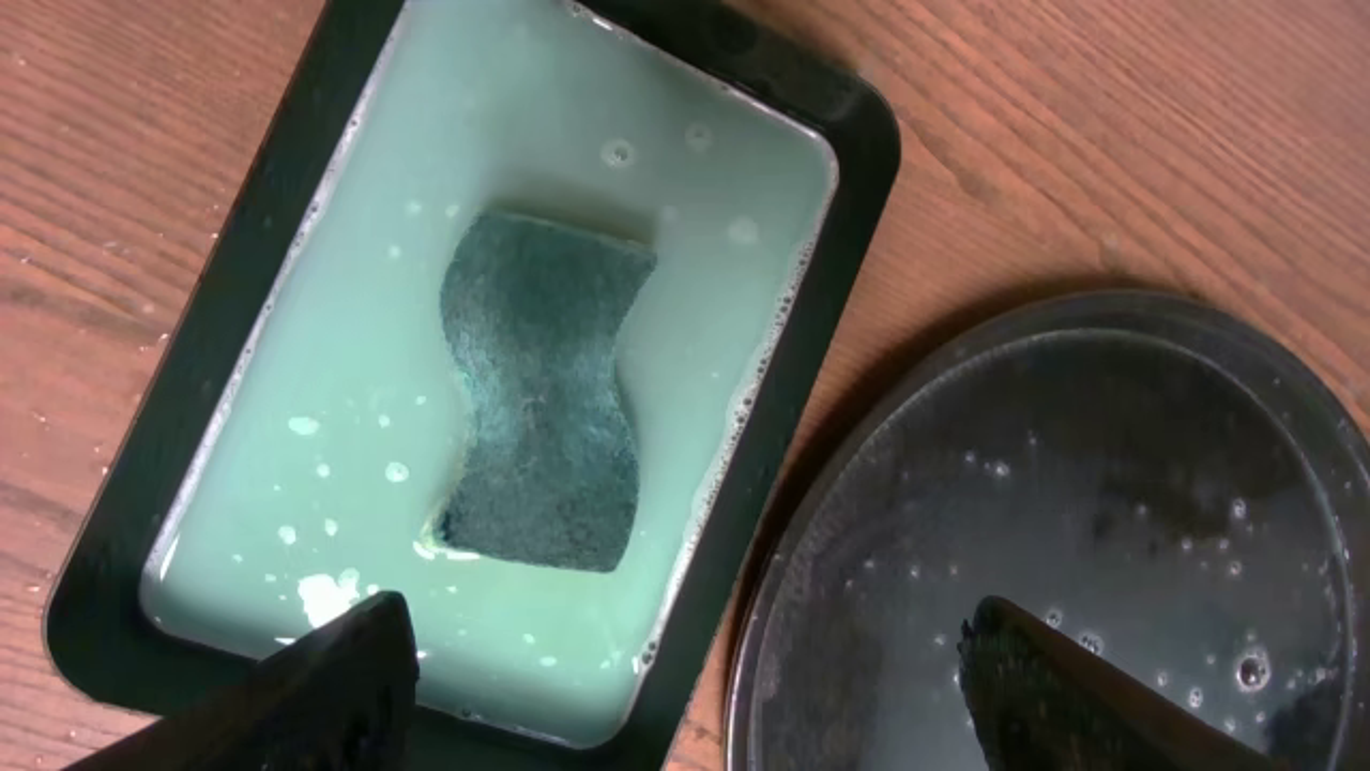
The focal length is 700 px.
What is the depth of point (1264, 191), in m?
0.34
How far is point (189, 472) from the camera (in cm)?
22.7
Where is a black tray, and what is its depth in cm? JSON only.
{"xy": [140, 671], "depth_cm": 21.0}
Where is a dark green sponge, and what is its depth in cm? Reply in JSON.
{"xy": [544, 279], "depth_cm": 22.7}
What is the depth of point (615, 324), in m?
0.23
